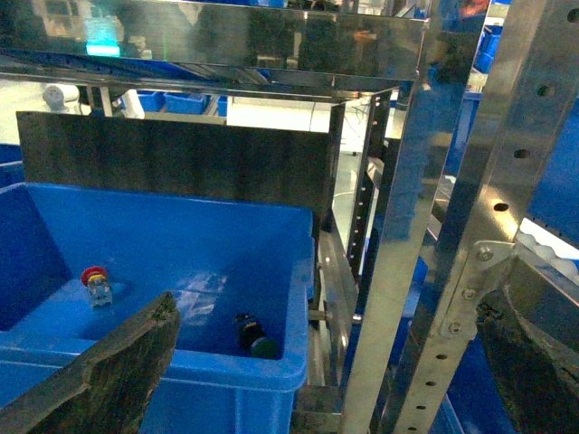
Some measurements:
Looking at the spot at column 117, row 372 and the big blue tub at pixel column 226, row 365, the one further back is the big blue tub at pixel column 226, row 365.
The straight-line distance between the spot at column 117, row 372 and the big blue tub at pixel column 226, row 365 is 183 mm.
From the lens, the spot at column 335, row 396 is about 428 mm away.
